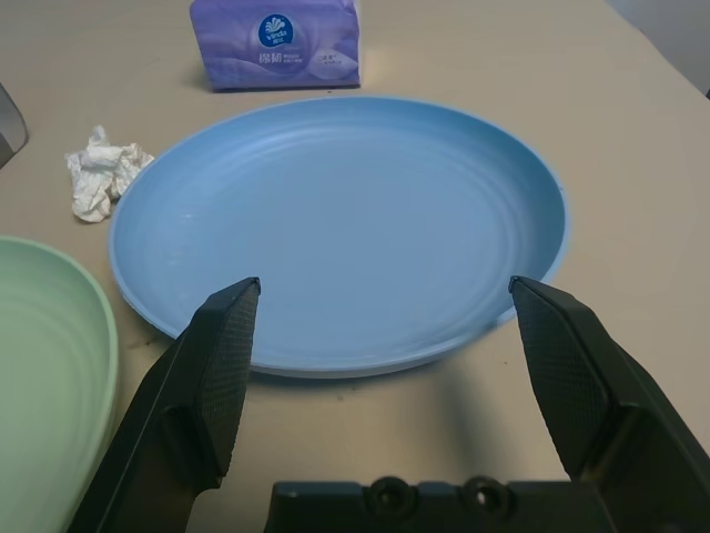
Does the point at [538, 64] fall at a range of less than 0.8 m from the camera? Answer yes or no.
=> Yes.
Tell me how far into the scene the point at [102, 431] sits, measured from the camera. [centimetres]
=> The camera is 14.2 cm from the point at [102, 431].
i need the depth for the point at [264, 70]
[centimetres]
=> 34.7 cm or so.
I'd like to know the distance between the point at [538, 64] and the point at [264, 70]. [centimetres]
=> About 23.1 cm, straight-line.
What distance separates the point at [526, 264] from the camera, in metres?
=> Somewhere near 0.188 m.
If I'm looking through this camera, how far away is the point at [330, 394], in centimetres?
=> Around 16.6 cm.
